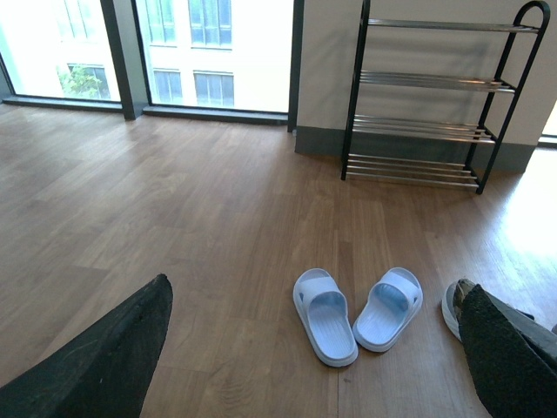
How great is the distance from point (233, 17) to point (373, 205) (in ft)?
4.119

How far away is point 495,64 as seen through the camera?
3.931 feet

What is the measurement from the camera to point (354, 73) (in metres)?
1.147

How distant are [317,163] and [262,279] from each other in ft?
2.292

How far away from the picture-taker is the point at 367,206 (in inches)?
43.89

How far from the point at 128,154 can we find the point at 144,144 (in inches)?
5.08

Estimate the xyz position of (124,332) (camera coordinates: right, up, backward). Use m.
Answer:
(-0.034, -0.026, -0.075)

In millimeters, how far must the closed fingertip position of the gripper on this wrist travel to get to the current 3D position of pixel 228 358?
623

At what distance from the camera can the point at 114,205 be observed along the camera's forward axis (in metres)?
1.114

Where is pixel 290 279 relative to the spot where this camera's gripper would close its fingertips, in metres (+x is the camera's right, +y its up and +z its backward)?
(0.020, -0.136, -0.731)

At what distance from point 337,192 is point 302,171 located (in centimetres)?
19.4

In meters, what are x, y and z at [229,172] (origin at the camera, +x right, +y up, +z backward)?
(-0.185, 0.153, -1.322)

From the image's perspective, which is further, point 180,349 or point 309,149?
point 309,149

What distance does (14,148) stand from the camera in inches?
59.89

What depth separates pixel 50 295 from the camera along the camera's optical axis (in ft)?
2.566

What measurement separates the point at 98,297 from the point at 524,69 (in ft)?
4.535

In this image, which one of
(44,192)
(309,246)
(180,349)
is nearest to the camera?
(180,349)

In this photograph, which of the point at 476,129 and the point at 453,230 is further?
the point at 476,129

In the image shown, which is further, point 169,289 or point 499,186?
point 499,186

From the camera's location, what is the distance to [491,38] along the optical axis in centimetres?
115.2

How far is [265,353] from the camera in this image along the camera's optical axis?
0.669 meters

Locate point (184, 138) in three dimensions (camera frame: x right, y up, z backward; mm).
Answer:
(-442, 354, -1632)

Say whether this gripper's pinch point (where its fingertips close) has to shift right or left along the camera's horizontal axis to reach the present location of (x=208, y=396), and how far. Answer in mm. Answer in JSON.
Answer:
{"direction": "left", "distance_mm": 129}

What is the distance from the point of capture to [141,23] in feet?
5.991

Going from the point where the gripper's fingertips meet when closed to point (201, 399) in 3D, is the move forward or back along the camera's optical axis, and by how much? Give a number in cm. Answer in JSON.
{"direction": "forward", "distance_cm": 49.1}

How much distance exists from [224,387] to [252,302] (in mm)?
200

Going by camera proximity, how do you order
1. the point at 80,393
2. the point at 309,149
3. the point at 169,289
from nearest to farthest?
the point at 80,393 → the point at 169,289 → the point at 309,149
